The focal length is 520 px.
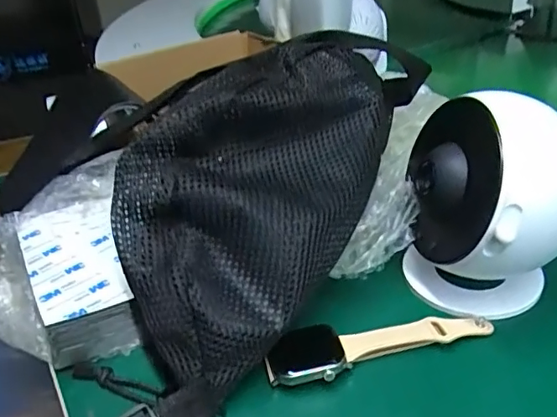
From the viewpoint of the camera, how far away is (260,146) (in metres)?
0.318

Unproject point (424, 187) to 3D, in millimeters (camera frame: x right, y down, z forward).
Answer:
(88, -13, 315)

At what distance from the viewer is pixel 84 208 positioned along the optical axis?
38.1cm

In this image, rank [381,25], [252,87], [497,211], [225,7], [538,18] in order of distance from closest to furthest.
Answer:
[497,211] → [252,87] → [381,25] → [538,18] → [225,7]

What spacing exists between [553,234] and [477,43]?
0.713m

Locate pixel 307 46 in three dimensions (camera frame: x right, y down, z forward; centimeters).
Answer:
(2.0, -11.4, 36.4)

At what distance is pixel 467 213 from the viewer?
11.44 inches

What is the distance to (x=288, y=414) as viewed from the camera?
28.8 cm

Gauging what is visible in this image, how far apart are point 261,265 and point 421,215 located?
0.356 ft

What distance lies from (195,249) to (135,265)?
3.2 cm

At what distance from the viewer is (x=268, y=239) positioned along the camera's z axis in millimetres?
286

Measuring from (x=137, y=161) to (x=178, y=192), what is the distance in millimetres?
37

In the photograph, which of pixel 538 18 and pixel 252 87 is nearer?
pixel 252 87

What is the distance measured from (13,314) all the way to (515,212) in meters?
0.302

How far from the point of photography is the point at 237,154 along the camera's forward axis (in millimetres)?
316

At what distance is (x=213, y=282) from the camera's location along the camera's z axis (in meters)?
0.273

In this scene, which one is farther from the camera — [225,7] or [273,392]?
[225,7]

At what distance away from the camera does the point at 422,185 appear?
0.316 metres

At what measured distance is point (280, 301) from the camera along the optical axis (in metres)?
0.278

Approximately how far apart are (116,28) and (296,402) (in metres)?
1.176

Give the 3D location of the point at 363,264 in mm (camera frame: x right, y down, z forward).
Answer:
(52, 34, 320)

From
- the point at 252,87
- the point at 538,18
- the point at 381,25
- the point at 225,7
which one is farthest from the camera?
the point at 225,7

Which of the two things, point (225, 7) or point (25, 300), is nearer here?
point (25, 300)
